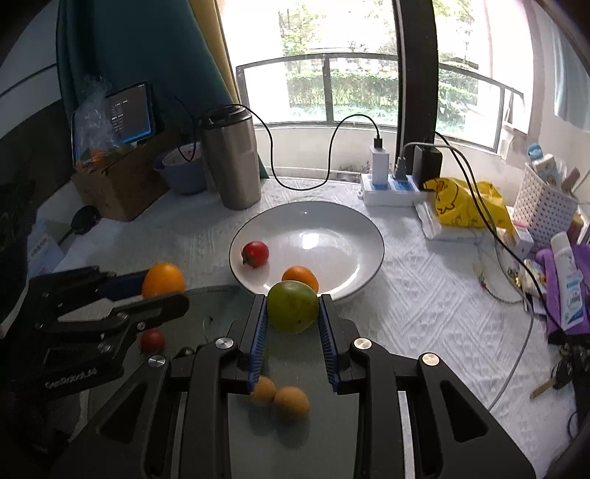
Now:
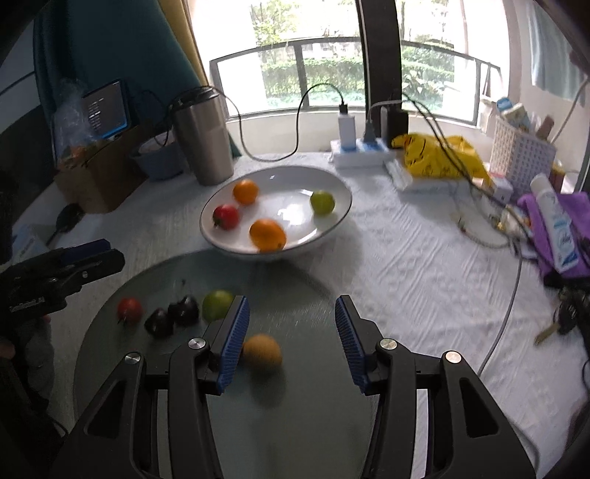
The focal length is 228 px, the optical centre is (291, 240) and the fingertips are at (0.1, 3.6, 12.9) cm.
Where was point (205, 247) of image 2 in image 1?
[232, 282]
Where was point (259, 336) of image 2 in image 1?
[290, 388]
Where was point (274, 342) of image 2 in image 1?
[304, 395]
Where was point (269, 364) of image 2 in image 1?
[297, 414]
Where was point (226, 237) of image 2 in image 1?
[254, 275]
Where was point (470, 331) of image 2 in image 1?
[476, 387]
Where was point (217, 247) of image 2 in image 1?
[246, 288]
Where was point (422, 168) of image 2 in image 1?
[452, 218]
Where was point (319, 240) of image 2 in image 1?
[351, 294]
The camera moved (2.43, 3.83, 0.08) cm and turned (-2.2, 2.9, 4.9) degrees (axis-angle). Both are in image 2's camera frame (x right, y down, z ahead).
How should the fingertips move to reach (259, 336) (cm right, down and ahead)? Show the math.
In image 1: (290, 388)
Lens distortion: too large to triangulate
Depth ≈ 14.8 cm
Right of the camera ≈ -2.3 cm
Down from the camera ≈ 6.7 cm
Offset = (right, down, depth) - fingertips = (-2.3, 6.7, 14.8) - (0.1, 3.6, 12.9) = (-2.4, 3.1, 1.9) cm
Would the fingertips close on that exact spot? no
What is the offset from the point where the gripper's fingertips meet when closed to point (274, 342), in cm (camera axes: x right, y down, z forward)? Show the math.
In image 1: (304, 395)
Lens distortion: too large to triangulate
Depth ≈ 14.6 cm
Right of the camera ≈ -1.2 cm
Down from the camera ≈ 7.0 cm
Offset = (right, down, depth) - fingertips = (-1.2, 7.0, 14.6) - (0.1, 3.6, 12.9) = (-1.3, 3.4, 1.7) cm
Would the fingertips close on that exact spot? no
